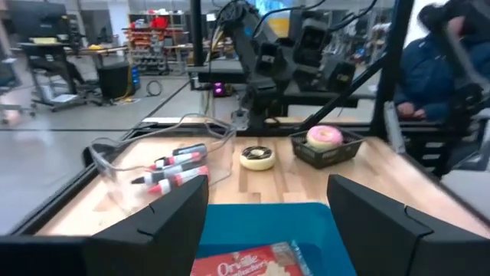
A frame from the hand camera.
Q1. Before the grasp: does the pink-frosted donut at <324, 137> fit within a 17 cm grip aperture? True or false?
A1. True

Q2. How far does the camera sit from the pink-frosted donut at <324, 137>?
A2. Approx. 58.2 cm

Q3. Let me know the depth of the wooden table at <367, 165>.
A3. Approx. 58.2 cm

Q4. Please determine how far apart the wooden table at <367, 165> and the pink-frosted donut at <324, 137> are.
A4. Approx. 12.4 cm

